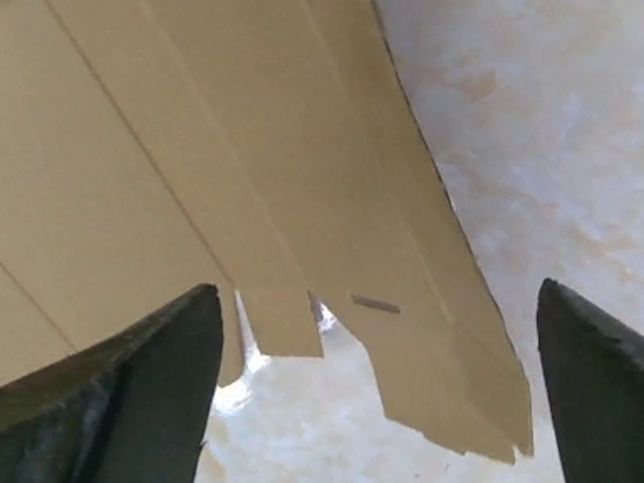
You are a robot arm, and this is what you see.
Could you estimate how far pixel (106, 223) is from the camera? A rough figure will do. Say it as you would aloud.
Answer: Thirty-five centimetres.
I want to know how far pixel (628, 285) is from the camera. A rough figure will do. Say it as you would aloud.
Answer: Thirty-six centimetres.
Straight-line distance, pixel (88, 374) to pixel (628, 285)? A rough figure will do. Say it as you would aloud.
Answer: Thirty-four centimetres.
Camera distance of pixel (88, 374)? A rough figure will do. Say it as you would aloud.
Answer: Ten centimetres.
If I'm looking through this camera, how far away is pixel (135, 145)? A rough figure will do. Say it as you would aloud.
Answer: Thirty-three centimetres.
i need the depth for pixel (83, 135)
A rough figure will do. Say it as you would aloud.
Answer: Thirty-three centimetres.
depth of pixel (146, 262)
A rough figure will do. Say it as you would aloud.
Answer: Thirty-six centimetres.
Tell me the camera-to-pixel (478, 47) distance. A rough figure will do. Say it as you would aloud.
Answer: Thirty-three centimetres.
